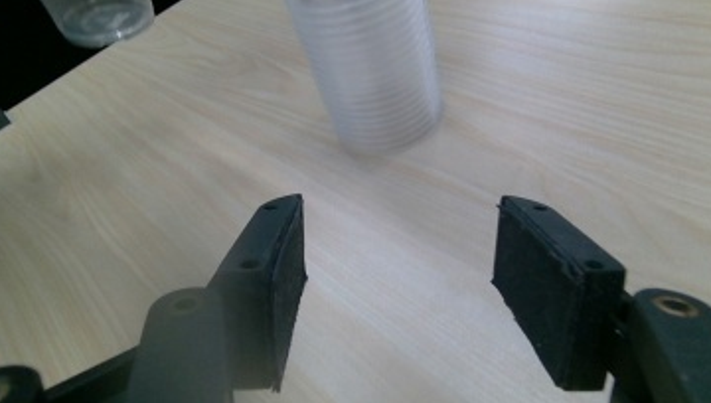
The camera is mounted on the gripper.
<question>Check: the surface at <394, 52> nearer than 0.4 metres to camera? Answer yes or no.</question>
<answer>Yes.</answer>
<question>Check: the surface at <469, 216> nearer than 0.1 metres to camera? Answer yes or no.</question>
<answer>No.</answer>
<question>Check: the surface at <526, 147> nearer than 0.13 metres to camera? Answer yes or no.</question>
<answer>No.</answer>
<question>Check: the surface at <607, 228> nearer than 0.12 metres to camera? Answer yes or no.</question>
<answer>No.</answer>
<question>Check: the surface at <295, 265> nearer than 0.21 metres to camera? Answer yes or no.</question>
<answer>Yes.</answer>
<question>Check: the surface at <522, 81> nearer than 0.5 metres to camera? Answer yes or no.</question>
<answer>Yes.</answer>
